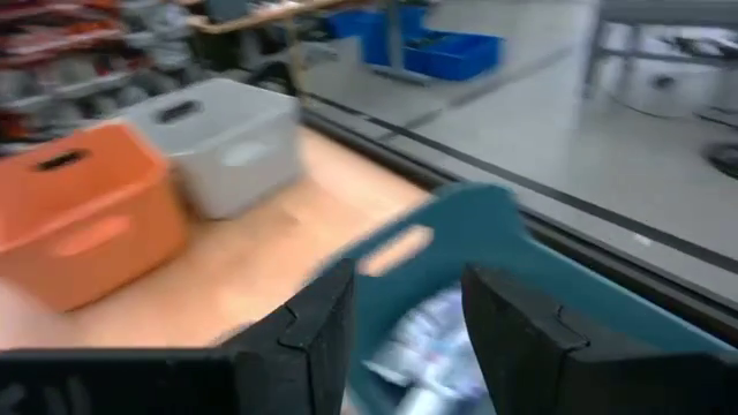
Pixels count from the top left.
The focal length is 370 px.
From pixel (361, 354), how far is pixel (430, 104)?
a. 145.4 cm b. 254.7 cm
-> b
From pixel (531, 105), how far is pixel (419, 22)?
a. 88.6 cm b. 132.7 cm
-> b
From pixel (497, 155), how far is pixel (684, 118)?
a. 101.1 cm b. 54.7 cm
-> a
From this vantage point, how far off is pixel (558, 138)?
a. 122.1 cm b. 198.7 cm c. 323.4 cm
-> b
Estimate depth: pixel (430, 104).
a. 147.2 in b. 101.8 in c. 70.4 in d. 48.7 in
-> b
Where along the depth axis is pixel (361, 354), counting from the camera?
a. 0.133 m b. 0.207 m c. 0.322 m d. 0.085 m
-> b
